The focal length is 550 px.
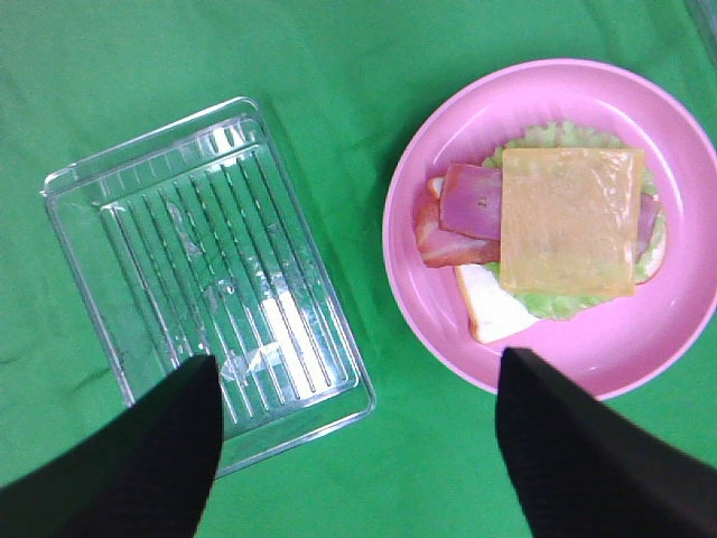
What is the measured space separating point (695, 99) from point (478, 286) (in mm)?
190

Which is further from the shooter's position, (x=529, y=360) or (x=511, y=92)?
(x=511, y=92)

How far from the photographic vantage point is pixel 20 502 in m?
0.067

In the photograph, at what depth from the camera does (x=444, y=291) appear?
0.360m

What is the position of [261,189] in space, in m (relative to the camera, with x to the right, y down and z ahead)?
(-0.062, -0.036, 0.364)

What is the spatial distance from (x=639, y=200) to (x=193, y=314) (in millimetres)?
286

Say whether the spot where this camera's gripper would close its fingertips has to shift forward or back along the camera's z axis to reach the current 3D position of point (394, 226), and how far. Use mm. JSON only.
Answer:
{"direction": "forward", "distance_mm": 224}

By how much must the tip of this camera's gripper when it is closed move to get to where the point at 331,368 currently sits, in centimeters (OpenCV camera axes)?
(-1.6, 5.0, 24.4)

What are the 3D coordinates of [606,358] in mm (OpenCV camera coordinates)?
(160, 73, 355)

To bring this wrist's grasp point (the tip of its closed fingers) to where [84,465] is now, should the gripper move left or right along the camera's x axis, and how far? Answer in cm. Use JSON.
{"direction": "left", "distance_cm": 3.7}

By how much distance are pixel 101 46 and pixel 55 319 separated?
18.1 centimetres

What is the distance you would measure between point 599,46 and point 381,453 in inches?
11.91

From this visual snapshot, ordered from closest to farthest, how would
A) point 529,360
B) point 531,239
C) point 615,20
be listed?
point 529,360
point 531,239
point 615,20

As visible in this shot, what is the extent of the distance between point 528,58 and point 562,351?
0.192 metres

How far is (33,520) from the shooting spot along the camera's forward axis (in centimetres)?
6.3

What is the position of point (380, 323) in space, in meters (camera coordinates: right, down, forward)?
(0.016, 0.053, 0.367)

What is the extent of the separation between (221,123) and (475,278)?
192mm

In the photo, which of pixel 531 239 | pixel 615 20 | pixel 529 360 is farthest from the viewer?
pixel 615 20

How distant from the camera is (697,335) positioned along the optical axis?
1.101 feet

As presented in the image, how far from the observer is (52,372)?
36.7 cm

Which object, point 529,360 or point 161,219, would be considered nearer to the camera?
point 529,360

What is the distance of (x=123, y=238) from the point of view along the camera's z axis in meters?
0.366

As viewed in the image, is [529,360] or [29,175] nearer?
[529,360]

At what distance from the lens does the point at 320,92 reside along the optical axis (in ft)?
1.194

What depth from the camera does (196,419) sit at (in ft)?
0.336

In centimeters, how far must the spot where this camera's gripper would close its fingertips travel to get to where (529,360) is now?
3.7

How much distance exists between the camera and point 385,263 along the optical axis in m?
0.333
